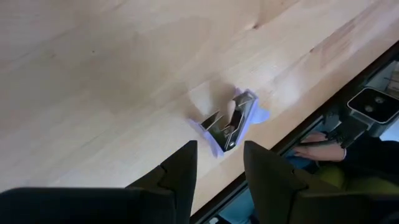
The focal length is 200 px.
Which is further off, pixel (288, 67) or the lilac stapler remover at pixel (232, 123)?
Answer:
It's pixel (288, 67).
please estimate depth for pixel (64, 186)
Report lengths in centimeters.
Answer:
Close to 12.0 cm.
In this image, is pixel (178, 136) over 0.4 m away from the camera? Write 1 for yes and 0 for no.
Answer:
0
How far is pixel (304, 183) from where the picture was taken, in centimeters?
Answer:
Its depth is about 6.2 cm.
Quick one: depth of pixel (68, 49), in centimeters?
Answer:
Close to 8.8 cm.
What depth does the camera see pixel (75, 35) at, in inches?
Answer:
Around 3.4 in.
